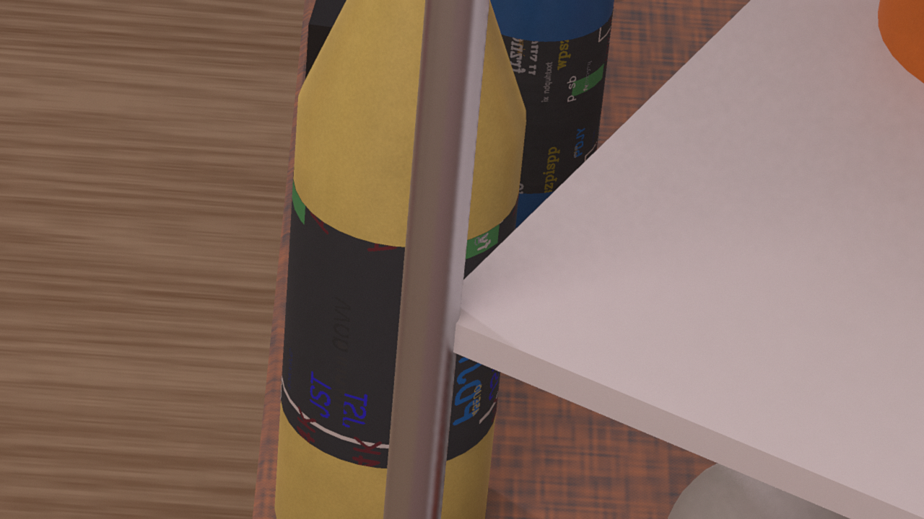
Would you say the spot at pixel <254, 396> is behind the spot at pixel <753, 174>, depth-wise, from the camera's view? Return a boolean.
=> true
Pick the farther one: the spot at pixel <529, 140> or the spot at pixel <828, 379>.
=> the spot at pixel <529, 140>
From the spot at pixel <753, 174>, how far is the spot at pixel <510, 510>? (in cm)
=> 20.5 cm
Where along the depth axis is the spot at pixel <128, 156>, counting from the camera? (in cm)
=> 230.8 cm
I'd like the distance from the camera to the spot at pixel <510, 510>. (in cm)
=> 102.7 cm
